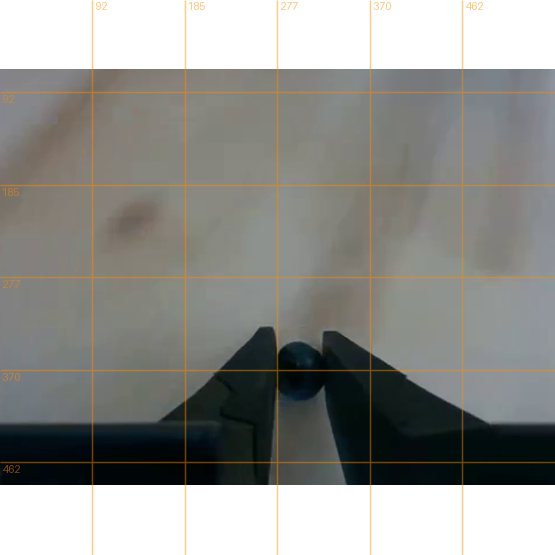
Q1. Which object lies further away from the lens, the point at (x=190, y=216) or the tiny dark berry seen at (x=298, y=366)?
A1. The point at (x=190, y=216) lies farther out.

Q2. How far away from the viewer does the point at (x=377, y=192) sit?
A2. Maybe 14 cm.

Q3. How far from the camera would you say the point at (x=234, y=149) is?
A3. 14 cm.

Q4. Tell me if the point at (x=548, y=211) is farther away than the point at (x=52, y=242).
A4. Yes

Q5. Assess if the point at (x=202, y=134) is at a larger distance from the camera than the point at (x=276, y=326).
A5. Yes

